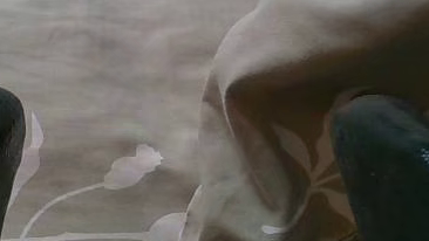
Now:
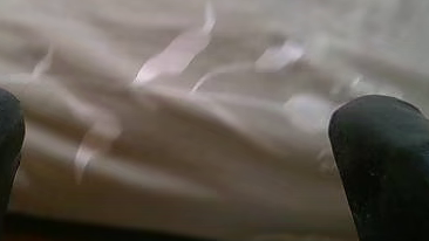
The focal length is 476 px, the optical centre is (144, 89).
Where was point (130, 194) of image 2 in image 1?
out of view
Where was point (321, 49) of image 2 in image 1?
[184, 149]
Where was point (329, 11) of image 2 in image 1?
[187, 99]
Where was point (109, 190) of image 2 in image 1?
out of view
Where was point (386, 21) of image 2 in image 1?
hidden
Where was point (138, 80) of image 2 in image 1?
out of view
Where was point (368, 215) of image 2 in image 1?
on the gripper
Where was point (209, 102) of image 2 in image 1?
out of view
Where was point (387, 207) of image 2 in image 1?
on the gripper
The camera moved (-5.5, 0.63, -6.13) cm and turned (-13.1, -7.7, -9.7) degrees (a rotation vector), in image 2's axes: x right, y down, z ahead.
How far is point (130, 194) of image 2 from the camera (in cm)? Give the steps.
In image 1: out of view, so can't triangulate
Depth by eye ≈ 28.3 cm
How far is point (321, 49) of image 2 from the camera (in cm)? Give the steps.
In image 1: (184, 149)
Lens distortion: small
Without the rotation = (184, 149) rotated by (13.1, 7.7, 9.7) degrees = (248, 52)
Shift in x = 248 - 321 = -73 px
Pixels from centre = 248 - 144 = 104 px
Depth = (focal length · move right - pixels from centre · move ahead) / shift = (476 · (-5.5) - 104 · (-6.13)) / (-73) = (-2618 - (-637.52)) / (-73) = -1980.48 / (-73) = 27.1 cm
